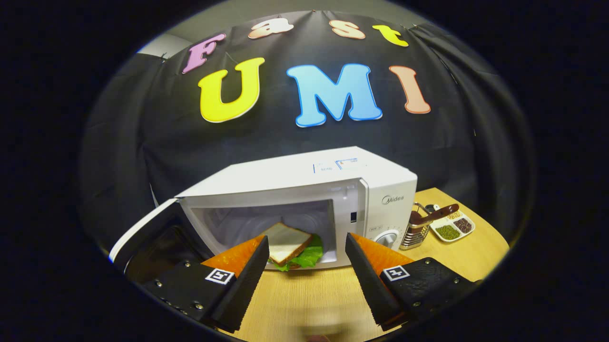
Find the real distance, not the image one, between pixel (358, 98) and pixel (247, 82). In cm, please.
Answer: roughly 45.2 cm
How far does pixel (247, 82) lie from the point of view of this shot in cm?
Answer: roughly 48.1 cm
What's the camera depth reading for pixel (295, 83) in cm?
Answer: roughly 48.9 cm
